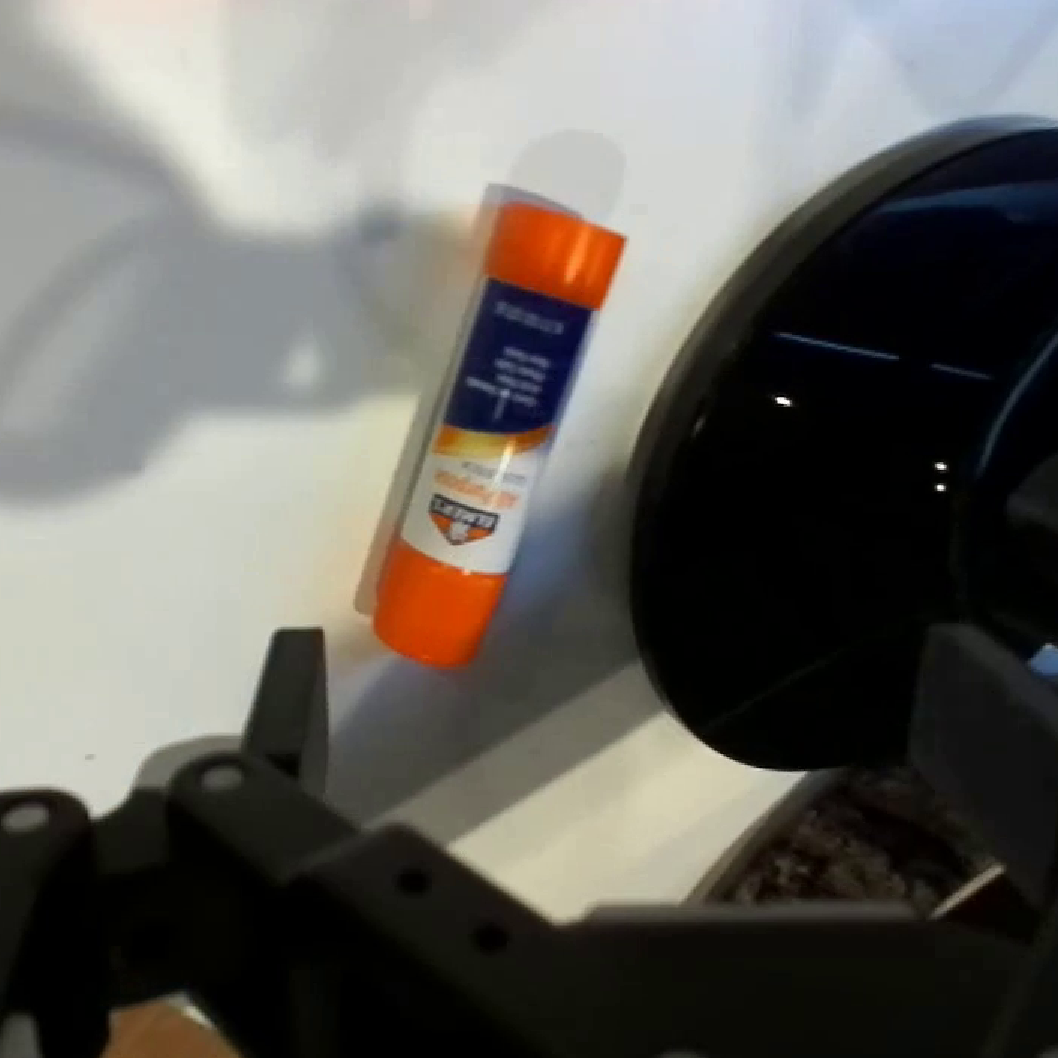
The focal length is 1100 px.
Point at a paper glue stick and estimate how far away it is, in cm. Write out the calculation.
Pixel: (485, 434)
Opposite edges: (416, 660), (565, 214)
Span in pixels = √((565 - 416)² + (660 - 214)²) = 470 px
Actual span ≈ 10.4 cm
Distance from the camera = focal length × actual span / span in pixels = 1100 × 10.4 / 470 = 24.3 cm
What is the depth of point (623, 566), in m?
0.30
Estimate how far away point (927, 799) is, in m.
0.35
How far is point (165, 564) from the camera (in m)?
0.25
